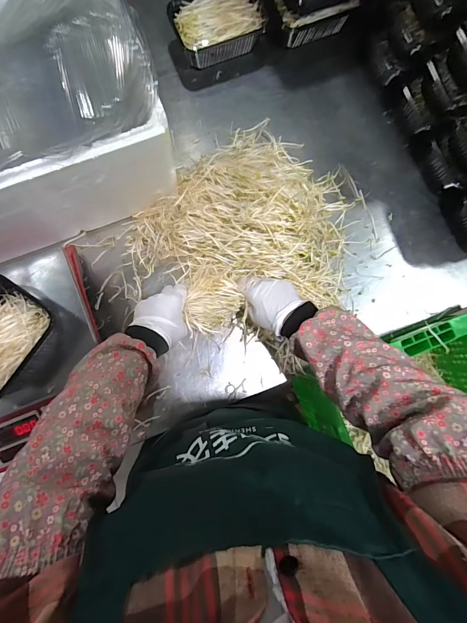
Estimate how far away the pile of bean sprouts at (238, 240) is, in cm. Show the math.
Endpoints: (128, 234), (345, 234)
Real span: about 40.1 cm
Span in pixels = 345 - 128 = 217 px
Focal length: about 330 px
Depth = focal length * real span / span in pixels = 330 * 40.1 / 217 = 61.0 cm
